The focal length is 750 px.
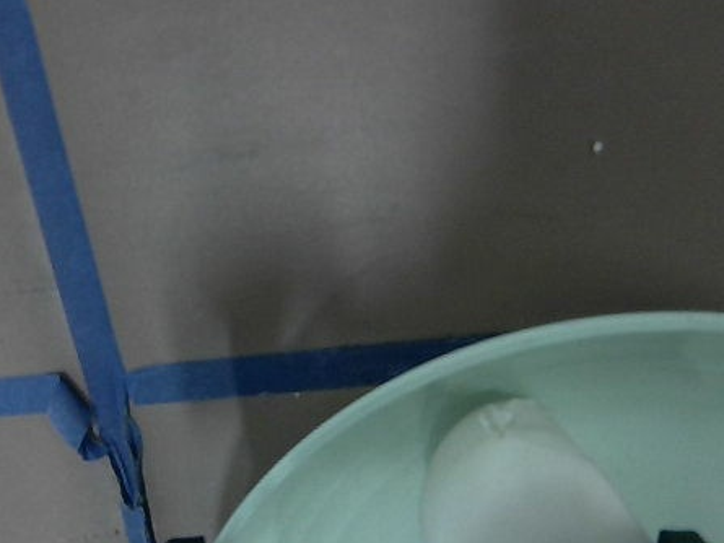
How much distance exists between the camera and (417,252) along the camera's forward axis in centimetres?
15.8

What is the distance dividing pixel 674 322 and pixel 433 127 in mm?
58

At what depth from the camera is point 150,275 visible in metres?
0.164

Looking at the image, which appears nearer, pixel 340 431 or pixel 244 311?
pixel 340 431

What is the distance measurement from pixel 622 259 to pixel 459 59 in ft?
0.172

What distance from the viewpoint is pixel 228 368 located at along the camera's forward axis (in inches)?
6.65

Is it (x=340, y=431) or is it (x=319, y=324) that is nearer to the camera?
(x=340, y=431)

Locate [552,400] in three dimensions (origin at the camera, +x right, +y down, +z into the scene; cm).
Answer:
(3.9, 2.7, 15.6)

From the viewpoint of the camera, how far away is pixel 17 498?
0.184m

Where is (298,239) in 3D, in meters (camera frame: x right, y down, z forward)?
(-0.013, -0.007, 0.159)

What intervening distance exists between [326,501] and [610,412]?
63 mm

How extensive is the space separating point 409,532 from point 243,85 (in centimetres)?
10.4

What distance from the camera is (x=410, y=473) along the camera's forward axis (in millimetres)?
162

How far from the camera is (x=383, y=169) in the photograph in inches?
6.04

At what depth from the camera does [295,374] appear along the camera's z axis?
16.8 centimetres

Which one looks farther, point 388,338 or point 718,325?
point 388,338

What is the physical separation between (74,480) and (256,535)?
0.055 m

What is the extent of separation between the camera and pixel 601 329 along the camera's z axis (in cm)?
13.4

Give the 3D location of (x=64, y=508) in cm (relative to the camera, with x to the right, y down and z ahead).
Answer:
(-7.3, 5.8, 18.4)

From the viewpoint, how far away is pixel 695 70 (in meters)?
0.144

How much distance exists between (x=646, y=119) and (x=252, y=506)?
10.7 cm
